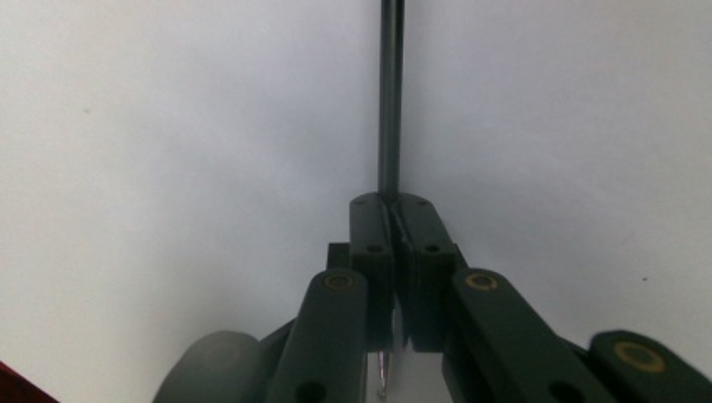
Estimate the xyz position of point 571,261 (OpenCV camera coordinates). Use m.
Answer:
(0.067, 0.019, 0.113)

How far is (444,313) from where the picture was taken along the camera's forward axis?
7.4cm

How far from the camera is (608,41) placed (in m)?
0.100

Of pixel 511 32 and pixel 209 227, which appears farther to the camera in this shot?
pixel 209 227

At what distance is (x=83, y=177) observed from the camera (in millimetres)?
124

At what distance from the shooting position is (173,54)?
11.3 centimetres

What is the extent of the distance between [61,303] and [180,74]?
9.8 centimetres

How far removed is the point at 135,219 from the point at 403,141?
3.74 inches

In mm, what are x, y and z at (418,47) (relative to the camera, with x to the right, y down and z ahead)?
(18, -44, 106)

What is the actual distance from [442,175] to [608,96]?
0.051 meters

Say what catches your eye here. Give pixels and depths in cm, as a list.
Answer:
- pen (390,101): 9.7 cm

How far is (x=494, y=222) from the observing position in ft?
0.371

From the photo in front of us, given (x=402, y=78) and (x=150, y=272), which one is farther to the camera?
(x=150, y=272)

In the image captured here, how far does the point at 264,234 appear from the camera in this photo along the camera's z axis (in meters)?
0.122

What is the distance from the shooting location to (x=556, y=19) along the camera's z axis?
101 mm

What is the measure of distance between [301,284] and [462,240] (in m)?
0.055

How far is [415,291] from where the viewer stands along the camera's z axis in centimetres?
7.4
